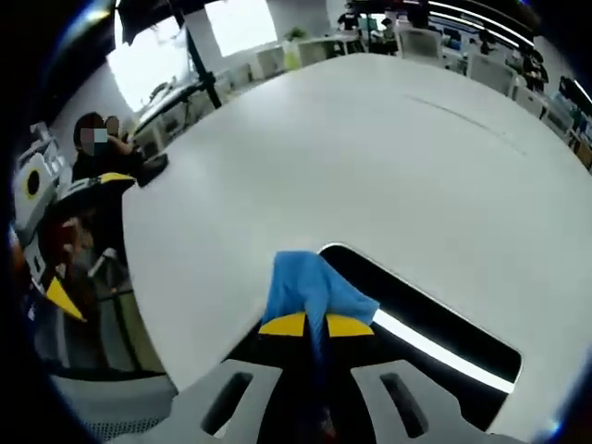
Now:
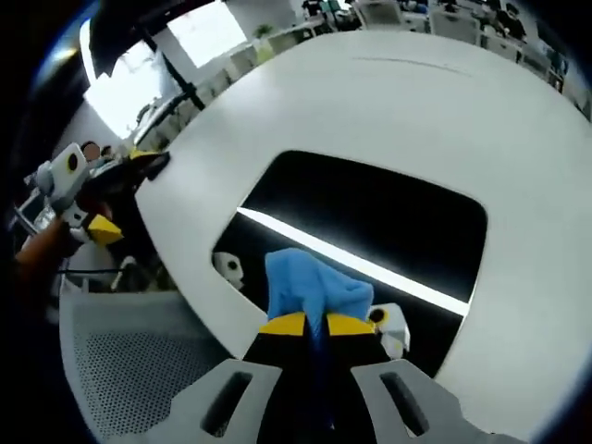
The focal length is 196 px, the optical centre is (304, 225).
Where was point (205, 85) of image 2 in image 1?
[226, 77]
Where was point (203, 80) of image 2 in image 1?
[225, 70]
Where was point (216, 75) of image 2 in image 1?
[240, 68]
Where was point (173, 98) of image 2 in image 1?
[188, 86]
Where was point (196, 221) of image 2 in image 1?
[191, 302]
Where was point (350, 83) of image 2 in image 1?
[416, 139]
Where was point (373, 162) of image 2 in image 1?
[448, 299]
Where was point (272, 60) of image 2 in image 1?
[307, 69]
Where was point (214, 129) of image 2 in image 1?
[226, 145]
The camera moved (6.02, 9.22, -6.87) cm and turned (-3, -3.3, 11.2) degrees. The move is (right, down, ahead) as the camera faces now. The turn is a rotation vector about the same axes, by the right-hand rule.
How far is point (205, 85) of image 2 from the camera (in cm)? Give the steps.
Same point in image 1: (226, 77)
Lens distortion: too large to triangulate
Depth: about 272.5 cm
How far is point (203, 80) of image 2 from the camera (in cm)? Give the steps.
Same point in image 1: (225, 70)
Lens distortion: too large to triangulate
Depth: about 263.5 cm
